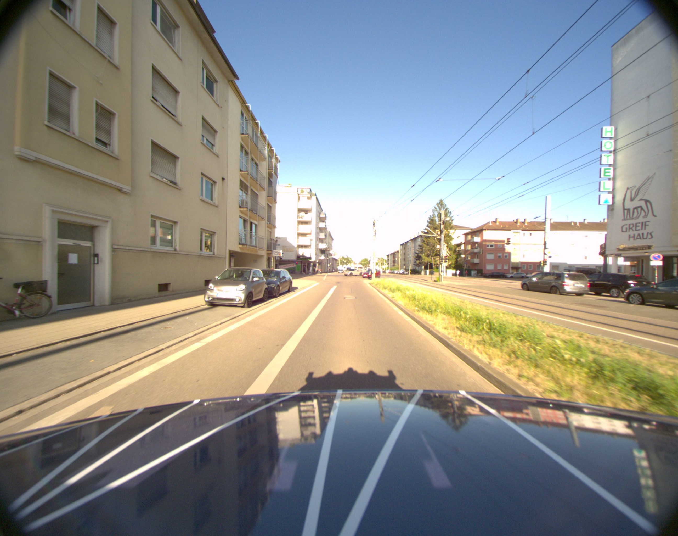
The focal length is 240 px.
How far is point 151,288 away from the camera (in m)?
10.00

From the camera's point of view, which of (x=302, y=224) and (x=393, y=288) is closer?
(x=393, y=288)

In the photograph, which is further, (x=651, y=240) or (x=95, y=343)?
(x=651, y=240)

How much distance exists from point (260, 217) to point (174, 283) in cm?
1215

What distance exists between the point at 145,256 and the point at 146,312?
3.00 metres

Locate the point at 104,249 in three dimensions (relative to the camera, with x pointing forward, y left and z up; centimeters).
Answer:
(801, 793, 70)

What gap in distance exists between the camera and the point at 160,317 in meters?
7.49

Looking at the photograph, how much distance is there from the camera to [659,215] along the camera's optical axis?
2048cm

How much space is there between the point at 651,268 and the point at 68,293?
43.8 m

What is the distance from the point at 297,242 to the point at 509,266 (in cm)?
5289

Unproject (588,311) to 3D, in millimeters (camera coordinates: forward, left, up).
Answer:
(8620, -8985, -1477)

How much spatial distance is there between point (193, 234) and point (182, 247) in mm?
1090

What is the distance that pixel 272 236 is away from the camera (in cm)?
2628

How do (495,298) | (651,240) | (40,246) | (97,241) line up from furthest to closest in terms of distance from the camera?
(651,240) → (495,298) → (97,241) → (40,246)

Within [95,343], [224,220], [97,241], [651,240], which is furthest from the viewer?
[651,240]

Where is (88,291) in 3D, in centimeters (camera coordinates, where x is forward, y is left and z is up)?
(789, 835, -69)

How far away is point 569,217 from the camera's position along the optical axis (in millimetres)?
64718

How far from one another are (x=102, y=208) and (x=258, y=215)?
40.2 feet

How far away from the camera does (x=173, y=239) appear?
11.4m

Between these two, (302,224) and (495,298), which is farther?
(302,224)

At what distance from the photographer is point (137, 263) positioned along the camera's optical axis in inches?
366

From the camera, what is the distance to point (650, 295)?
437 inches

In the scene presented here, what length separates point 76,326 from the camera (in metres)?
6.06
